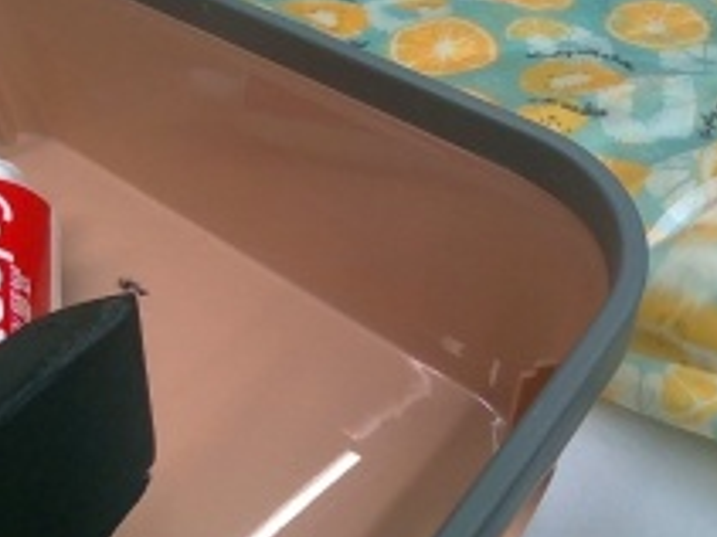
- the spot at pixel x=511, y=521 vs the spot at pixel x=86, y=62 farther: The spot at pixel x=86, y=62
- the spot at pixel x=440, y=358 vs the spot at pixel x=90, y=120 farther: The spot at pixel x=90, y=120
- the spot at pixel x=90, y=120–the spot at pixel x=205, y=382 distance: 11.3 cm
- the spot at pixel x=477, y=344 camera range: 19.9 cm
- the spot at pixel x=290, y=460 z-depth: 19.9 cm
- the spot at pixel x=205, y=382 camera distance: 21.8 cm
